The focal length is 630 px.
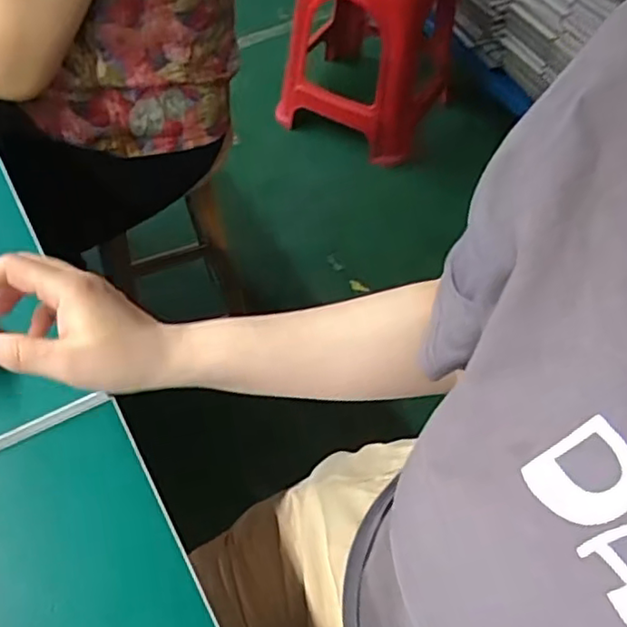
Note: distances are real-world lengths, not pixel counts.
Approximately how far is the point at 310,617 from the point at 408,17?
147.8cm

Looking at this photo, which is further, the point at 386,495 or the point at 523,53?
the point at 523,53

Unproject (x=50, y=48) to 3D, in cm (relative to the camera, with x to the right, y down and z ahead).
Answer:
(-25.7, -25.8, 61.1)

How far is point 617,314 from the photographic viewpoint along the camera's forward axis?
221 millimetres

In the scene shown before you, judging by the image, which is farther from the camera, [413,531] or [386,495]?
[386,495]

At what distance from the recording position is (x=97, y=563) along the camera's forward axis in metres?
0.396

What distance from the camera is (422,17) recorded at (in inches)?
64.07

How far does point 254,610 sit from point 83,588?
0.183 metres

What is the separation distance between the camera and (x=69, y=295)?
1.229 ft

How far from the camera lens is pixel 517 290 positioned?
240 millimetres

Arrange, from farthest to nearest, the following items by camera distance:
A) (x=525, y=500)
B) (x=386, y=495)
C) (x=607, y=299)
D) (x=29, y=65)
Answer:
(x=29, y=65), (x=386, y=495), (x=525, y=500), (x=607, y=299)

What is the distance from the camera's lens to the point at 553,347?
23.5cm

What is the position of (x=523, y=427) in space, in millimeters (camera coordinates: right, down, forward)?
(81, 44, 245)

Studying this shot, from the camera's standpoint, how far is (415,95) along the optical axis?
1.686 meters

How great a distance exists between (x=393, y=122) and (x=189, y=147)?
38.83 inches

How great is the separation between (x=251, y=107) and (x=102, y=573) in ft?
6.197

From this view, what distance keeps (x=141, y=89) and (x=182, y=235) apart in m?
0.589

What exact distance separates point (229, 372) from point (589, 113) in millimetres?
266

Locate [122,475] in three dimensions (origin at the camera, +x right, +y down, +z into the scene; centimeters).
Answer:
(-13.1, 11.1, 42.6)

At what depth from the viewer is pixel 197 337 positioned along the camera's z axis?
405mm

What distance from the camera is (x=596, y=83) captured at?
0.229 meters

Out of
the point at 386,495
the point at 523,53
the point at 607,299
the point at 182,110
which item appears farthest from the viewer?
the point at 523,53

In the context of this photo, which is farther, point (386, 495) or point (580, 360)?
point (386, 495)
